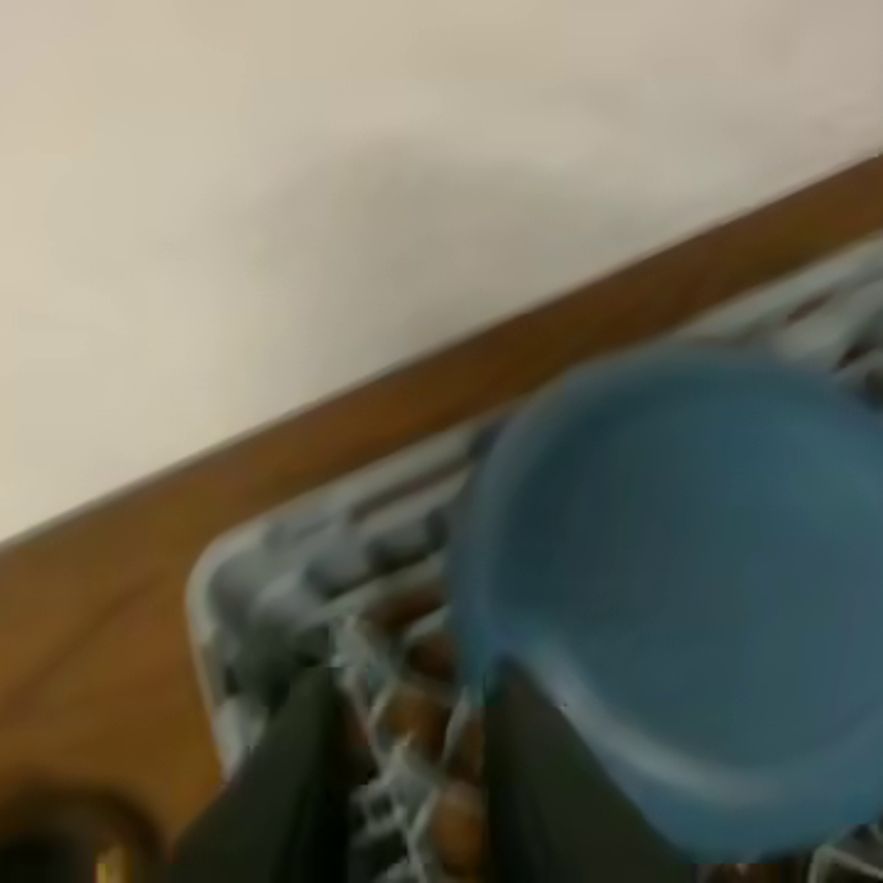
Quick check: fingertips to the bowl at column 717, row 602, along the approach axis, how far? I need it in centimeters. 15.2 cm more.
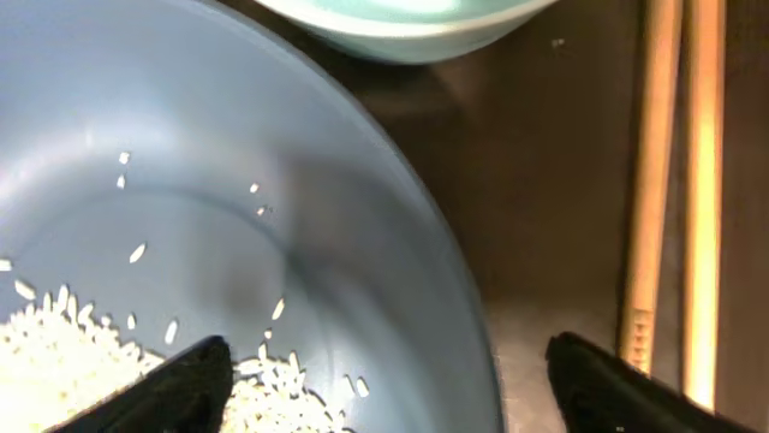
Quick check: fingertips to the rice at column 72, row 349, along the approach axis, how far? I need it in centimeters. 2.1 cm more.
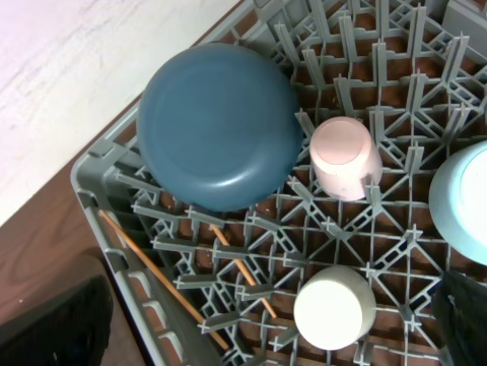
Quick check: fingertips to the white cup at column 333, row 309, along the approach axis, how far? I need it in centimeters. 13.3 cm more.
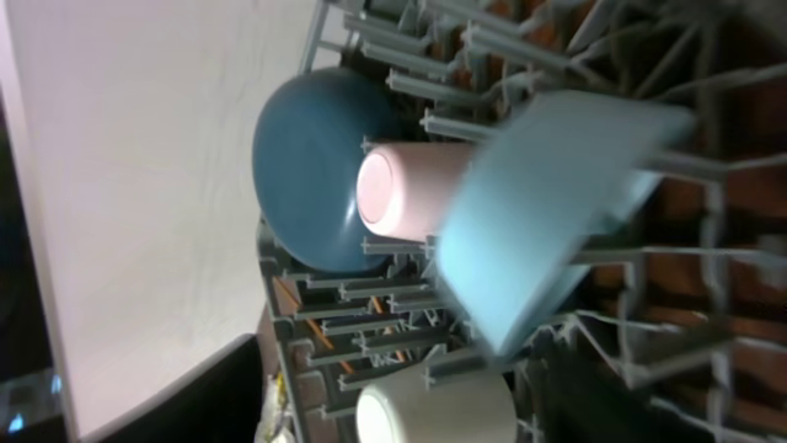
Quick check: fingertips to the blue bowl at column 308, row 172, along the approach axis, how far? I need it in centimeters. 25.9 cm more.
